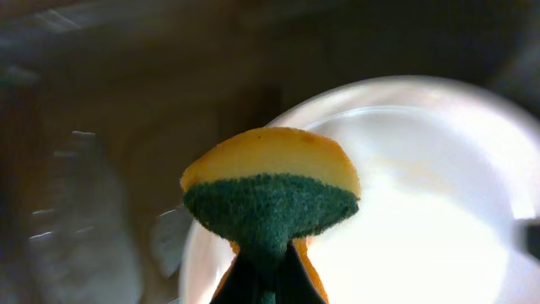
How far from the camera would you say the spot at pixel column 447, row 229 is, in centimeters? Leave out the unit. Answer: 15.4
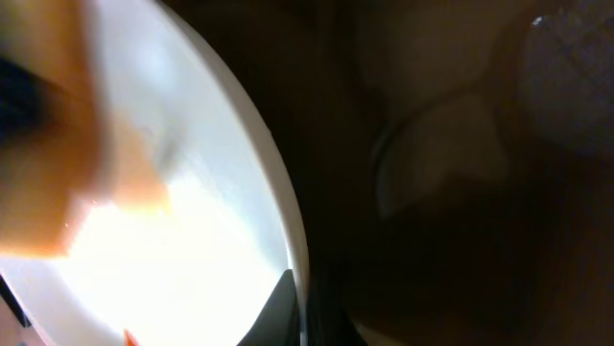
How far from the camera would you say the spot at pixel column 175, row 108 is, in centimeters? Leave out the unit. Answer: 12.1
